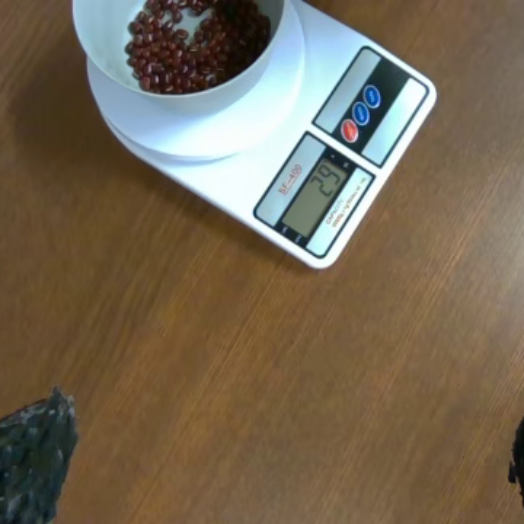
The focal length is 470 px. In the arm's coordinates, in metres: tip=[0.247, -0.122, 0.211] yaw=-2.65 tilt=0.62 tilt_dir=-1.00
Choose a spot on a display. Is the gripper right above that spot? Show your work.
Display: pixel (328, 176)
Where the gripper would land: (317, 365)
Gap right in the picture ≈ 0.007 m
Gap up in the picture ≈ 0.125 m
Picture right, in the arm's axes = (cos(yaw), sin(yaw)) = (cos(-2.65), sin(-2.65)) = (-0.882, -0.472)
Picture up, in the arm's axes = (-sin(yaw), cos(yaw)) = (0.472, -0.882)
Move = gap right · picture right + gap up · picture up = 0.007 · (-0.882, -0.472) + 0.125 · (0.472, -0.882) = (0.053, -0.114) m
Target = tip + move = (0.247, -0.122) + (0.053, -0.114) = (0.300, -0.236) m
Distance to move = √(0.053² + (-0.114)²) = 0.126 m
Lined up (within 0.02 m)? 0.126 ≥ 0.02, so no
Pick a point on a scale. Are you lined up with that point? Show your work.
Scale: pixel (290, 157)
Where the gripper would land: (317, 365)
Gap right in the picture ≈ -0.019 m
Gap up in the picture ≈ 0.136 m
Picture right, in the arm's axes = (cos(yaw), sin(yaw)) = (cos(-2.65), sin(-2.65)) = (-0.882, -0.472)
Picture up, in the arm's axes = (-sin(yaw), cos(yaw)) = (0.472, -0.882)
Move = gap right · picture right + gap up · picture up = -0.019 · (-0.882, -0.472) + 0.136 · (0.472, -0.882) = (0.081, -0.111) m
Target = tip + move = (0.247, -0.122) + (0.081, -0.111) = (0.328, -0.233) m
Distance to move = √(0.081² + (-0.111)²) = 0.137 m
Lined up (within 0.02 m)? 0.137 ≥ 0.02, so no
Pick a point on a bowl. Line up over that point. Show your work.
Bowl: pixel (224, 93)
Where the gripper would land: (317, 365)
Gap right in the picture ≈ -0.053 m
Gap up in the picture ≈ 0.157 m
Picture right, in the arm's axes = (cos(yaw), sin(yaw)) = (cos(-2.65), sin(-2.65)) = (-0.882, -0.472)
Picture up, in the arm's axes = (-sin(yaw), cos(yaw)) = (0.472, -0.882)
Move = gap right · picture right + gap up · picture up = -0.053 · (-0.882, -0.472) + 0.157 · (0.472, -0.882) = (0.121, -0.113) m
Target = tip + move = (0.247, -0.122) + (0.121, -0.113) = (0.368, -0.235) m
Distance to move = √(0.121² + (-0.113)²) = 0.166 m
Already lined up (within 0.02 m)? 0.166 ≥ 0.02, so no
